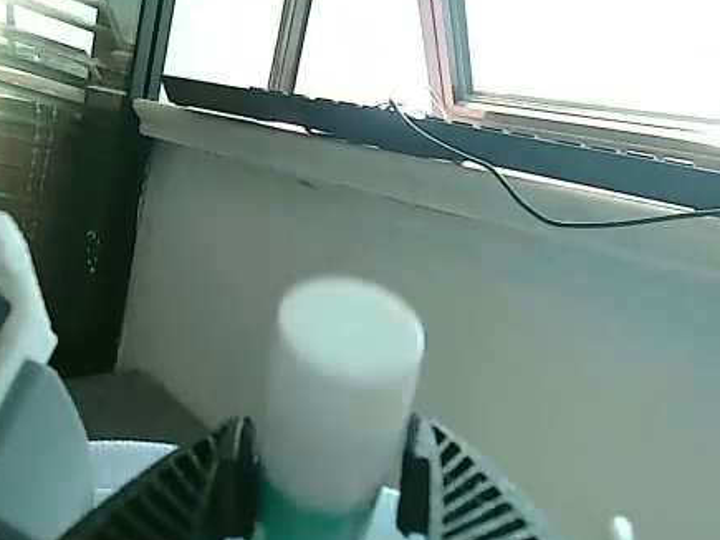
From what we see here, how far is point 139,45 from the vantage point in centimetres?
69.3

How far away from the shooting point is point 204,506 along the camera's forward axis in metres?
0.10

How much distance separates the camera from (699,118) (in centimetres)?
81.4

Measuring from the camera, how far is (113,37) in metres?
0.69

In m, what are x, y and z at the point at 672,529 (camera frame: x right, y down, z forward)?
(0.171, 0.142, 0.416)

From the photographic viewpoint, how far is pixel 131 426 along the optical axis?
61.3cm

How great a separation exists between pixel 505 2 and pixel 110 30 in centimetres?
46.5

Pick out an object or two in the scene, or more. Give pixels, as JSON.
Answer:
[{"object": "white cap", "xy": [340, 378]}]

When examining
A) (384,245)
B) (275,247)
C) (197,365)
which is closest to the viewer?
(384,245)

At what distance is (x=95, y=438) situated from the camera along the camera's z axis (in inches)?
22.79

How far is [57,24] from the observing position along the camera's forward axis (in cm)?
65.5

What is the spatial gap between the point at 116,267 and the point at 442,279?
0.37 meters

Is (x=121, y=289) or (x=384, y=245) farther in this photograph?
(x=121, y=289)

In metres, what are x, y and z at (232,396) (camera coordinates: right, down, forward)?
(-0.110, 0.110, 0.637)

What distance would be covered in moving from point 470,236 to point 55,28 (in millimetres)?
424

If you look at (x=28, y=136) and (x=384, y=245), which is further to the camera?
(x=28, y=136)

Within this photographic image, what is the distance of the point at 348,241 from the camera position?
555mm

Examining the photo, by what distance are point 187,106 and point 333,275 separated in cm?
19.0
